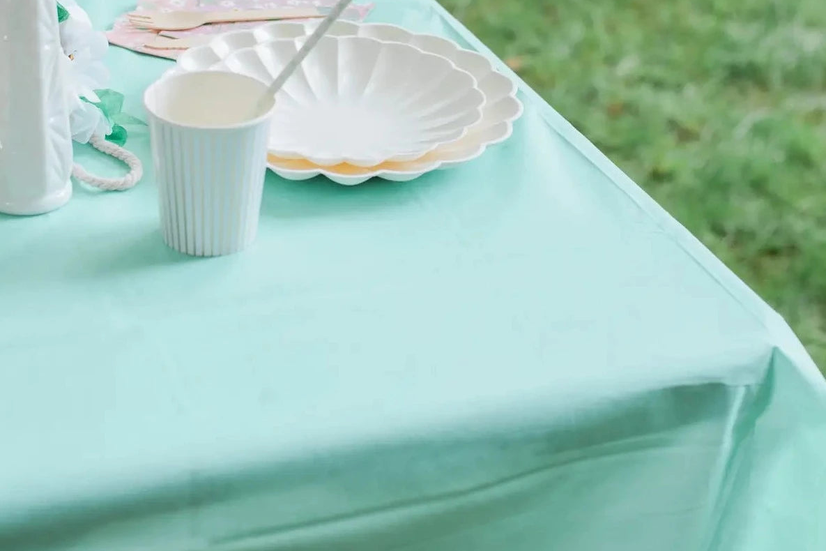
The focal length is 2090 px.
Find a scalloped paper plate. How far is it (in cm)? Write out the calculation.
Position in the image: (401, 172)
Endpoints: (178, 59), (513, 121)
Size in pixels = sqrt((513 - 178)**2 + (121 - 59)**2) = 341 px
Physical size ~ 22.4 cm
Depth = focal length * physical size / size in pixels = 2090 * 22.4 / 341 = 137.3 cm
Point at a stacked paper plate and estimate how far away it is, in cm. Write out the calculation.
Position in the image: (369, 100)
Endpoints: (177, 69), (515, 119)
Size in pixels = sqrt((515 - 177)**2 + (119 - 69)**2) = 342 px
Physical size ~ 22.4 cm
Depth = focal length * physical size / size in pixels = 2090 * 22.4 / 342 = 136.9 cm
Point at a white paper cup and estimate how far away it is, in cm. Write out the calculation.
Position in the image: (209, 160)
Endpoints: (205, 74), (213, 254)
Size in pixels = sqrt((213 - 205)**2 + (254 - 74)**2) = 180 px
Physical size ~ 10.4 cm
Depth = focal length * physical size / size in pixels = 2090 * 10.4 / 180 = 120.8 cm
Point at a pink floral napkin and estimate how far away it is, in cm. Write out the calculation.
Position in the image: (219, 1)
Endpoints: (113, 26), (371, 5)
Size in pixels = sqrt((371 - 113)**2 + (26 - 5)**2) = 259 px
Physical size ~ 19.0 cm
Depth = focal length * physical size / size in pixels = 2090 * 19.0 / 259 = 153.3 cm
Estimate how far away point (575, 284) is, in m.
1.214
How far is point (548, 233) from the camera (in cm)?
126.0
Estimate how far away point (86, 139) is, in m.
1.324
